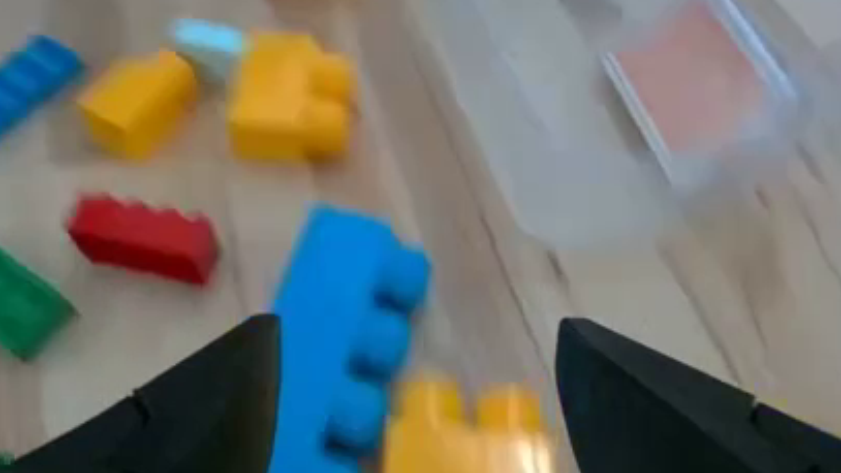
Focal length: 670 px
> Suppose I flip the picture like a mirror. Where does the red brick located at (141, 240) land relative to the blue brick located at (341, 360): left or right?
right
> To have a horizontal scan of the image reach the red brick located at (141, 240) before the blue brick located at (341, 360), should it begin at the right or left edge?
left
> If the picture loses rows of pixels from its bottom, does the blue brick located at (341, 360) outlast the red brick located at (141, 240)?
no
